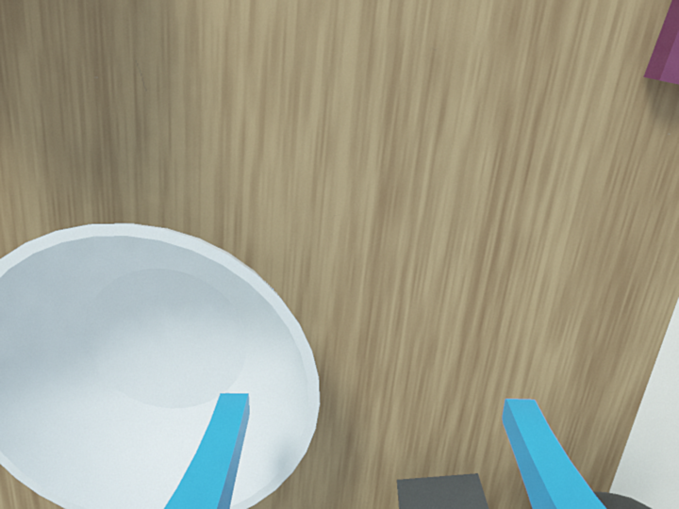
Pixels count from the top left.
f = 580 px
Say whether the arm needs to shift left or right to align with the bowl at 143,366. left
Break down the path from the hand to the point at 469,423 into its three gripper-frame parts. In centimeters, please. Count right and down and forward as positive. [+3.5, +4.2, +4.4]
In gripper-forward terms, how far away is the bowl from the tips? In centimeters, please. 3.9
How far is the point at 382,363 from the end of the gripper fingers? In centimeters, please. 4.8
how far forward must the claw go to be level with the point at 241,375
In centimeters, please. 3.9
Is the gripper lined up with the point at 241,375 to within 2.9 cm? No.
